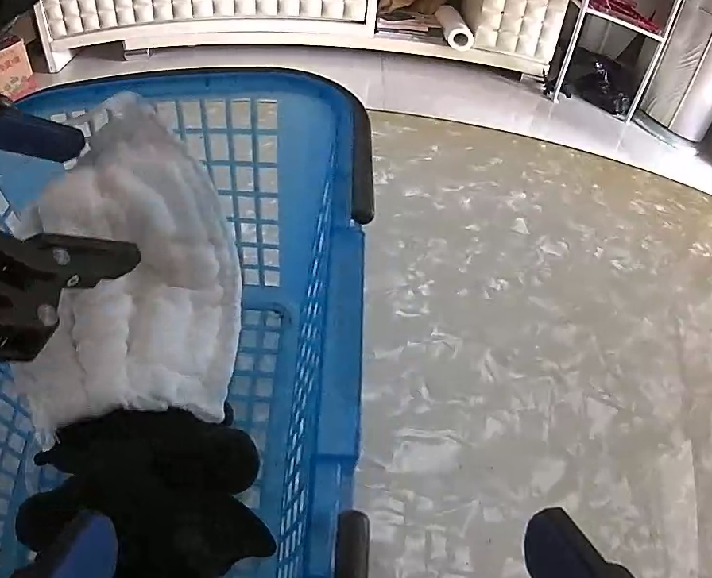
<question>Find the difference in distance from the camera, the surface at (x=575, y=367) versus the surface at (x=5, y=509).
(A) 98 millimetres
(B) 48 millimetres</question>
<answer>A</answer>
<question>Find the difference in distance from the camera, the surface at (x=513, y=26) versus the surface at (x=407, y=186).
(A) 2037 millimetres
(B) 928 millimetres
(C) 1375 millimetres
(D) 626 millimetres</question>
<answer>B</answer>
<question>Find the difference in distance from the camera, the surface at (x=45, y=28) versus the surface at (x=13, y=458).
(A) 288 millimetres
(B) 991 millimetres
(C) 534 millimetres
(D) 155 millimetres</question>
<answer>B</answer>
<question>From this vantage point, how far off is the surface at (x=147, y=28)?
(A) 1264 millimetres
(B) 2054 millimetres
(C) 3340 millimetres</question>
<answer>A</answer>
<question>what is distance between the surface at (x=147, y=28) and the surface at (x=407, y=186)
(A) 1360 millimetres
(B) 2742 millimetres</question>
<answer>A</answer>
